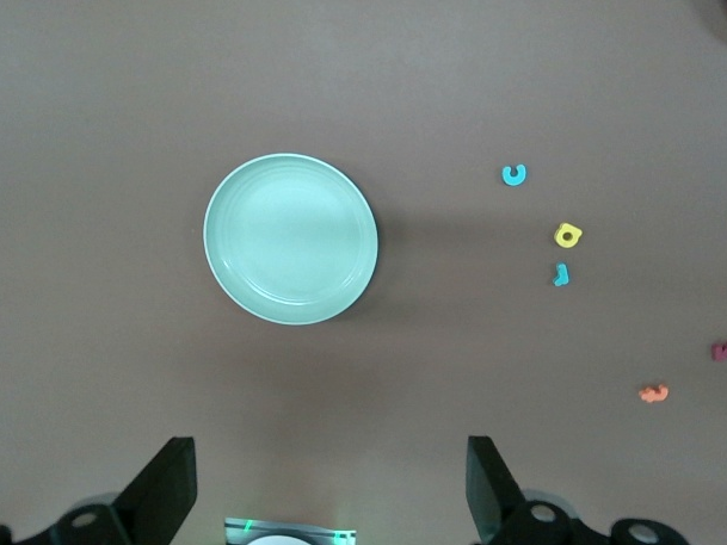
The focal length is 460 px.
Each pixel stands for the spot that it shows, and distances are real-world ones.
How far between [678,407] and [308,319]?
47.6 cm

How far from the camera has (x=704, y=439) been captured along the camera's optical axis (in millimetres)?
589

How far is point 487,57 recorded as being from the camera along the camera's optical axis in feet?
1.542

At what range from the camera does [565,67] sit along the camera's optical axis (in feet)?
1.534

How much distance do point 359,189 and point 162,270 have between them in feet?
0.861

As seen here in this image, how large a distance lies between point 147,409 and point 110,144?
1.152ft

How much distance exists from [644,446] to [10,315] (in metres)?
0.845

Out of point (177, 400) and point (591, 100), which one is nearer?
point (591, 100)

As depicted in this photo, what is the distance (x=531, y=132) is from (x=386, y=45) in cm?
17.8

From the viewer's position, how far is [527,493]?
63.2cm

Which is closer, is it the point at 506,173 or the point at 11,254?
the point at 506,173

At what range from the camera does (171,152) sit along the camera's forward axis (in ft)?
1.704

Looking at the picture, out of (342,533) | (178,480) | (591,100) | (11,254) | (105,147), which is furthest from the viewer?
(342,533)

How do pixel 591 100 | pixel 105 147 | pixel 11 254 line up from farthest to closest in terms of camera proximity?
pixel 11 254 > pixel 105 147 > pixel 591 100

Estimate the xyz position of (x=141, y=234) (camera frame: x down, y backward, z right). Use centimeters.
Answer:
(-4.6, -55.2, -26.7)

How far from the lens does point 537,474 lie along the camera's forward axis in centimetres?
62.2

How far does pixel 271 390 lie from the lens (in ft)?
1.993

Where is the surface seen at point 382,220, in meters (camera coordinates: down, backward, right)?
(-0.060, -0.529, 0.022)

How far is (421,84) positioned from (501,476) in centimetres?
44.0

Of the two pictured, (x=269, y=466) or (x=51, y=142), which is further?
(x=269, y=466)

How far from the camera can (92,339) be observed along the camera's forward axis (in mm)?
601

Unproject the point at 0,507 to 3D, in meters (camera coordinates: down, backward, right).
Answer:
(0.360, -0.703, -0.556)

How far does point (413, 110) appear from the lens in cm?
49.0
